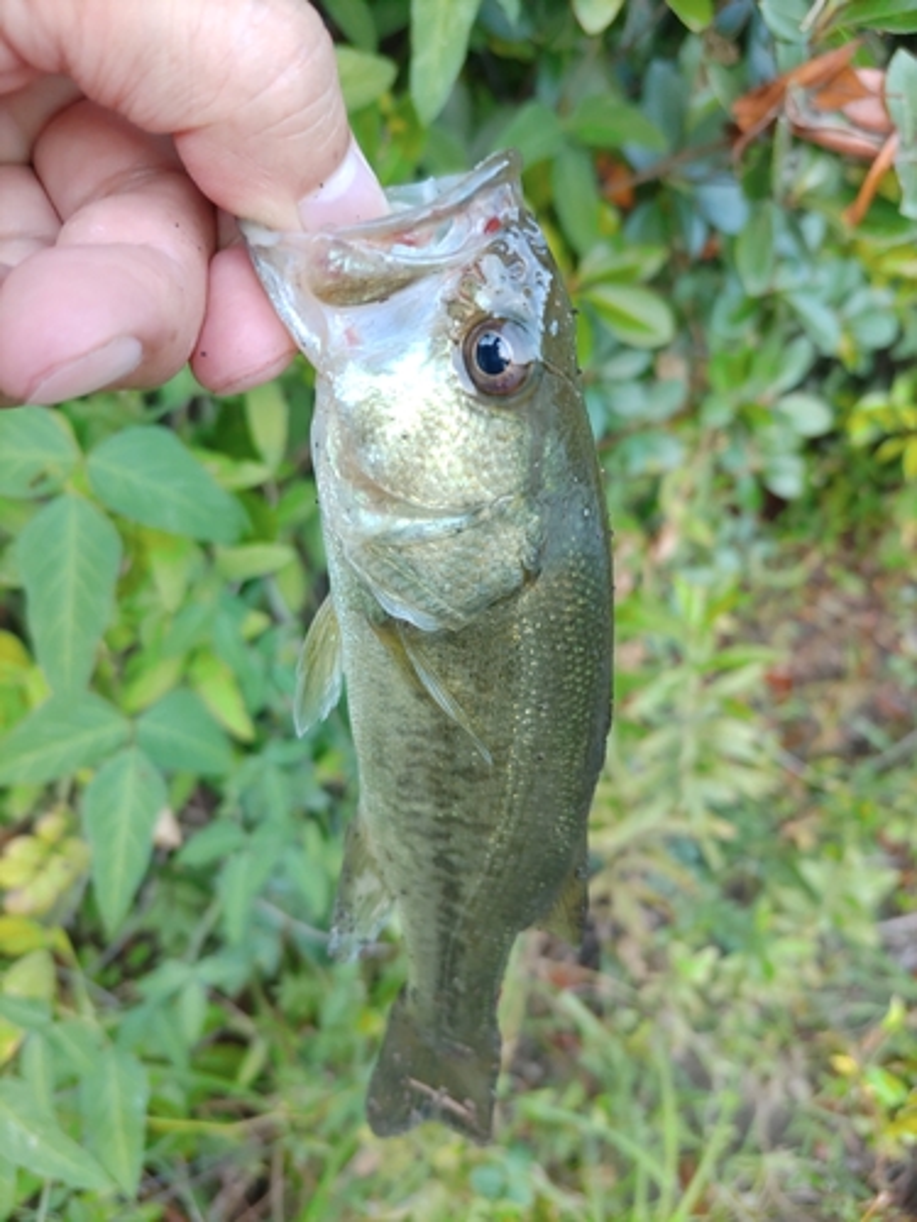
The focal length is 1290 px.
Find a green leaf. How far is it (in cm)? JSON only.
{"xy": [69, 587], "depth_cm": 39.3}
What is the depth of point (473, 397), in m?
0.362
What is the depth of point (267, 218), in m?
0.363
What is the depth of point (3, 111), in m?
0.383
